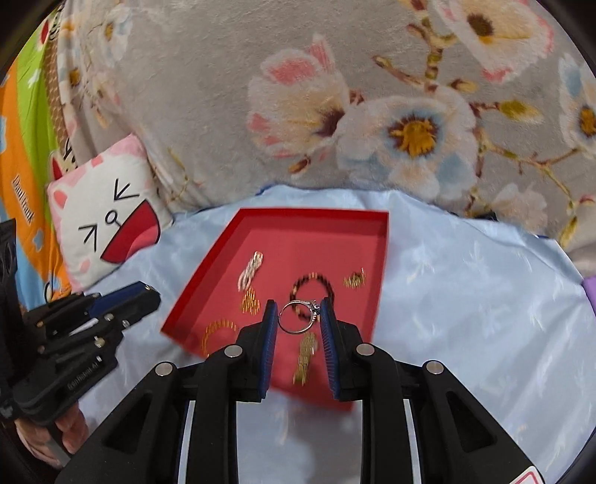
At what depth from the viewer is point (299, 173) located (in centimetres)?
39.2

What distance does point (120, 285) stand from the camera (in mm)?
408

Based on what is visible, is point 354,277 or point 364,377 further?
point 354,277

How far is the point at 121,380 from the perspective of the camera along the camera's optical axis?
0.227 meters

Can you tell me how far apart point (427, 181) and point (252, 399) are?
356 millimetres

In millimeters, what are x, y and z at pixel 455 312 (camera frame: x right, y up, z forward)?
(185, -73, 221)

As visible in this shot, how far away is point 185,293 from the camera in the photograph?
284mm

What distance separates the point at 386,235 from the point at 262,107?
0.260 metres

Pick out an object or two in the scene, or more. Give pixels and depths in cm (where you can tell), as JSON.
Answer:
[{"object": "silver ring", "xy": [298, 317]}, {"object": "red tray", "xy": [209, 276], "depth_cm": 32.5}]

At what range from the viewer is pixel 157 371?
6.1 centimetres

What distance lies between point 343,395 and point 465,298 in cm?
24.8

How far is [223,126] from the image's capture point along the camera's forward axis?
35.2 centimetres

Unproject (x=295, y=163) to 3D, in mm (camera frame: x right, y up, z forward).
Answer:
(-7, 149, 376)

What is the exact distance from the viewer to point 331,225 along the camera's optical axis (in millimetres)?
342

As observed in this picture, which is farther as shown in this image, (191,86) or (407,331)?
(191,86)

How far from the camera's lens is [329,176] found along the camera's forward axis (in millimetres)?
378

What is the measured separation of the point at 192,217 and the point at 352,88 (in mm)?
439

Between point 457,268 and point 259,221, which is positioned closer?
point 457,268
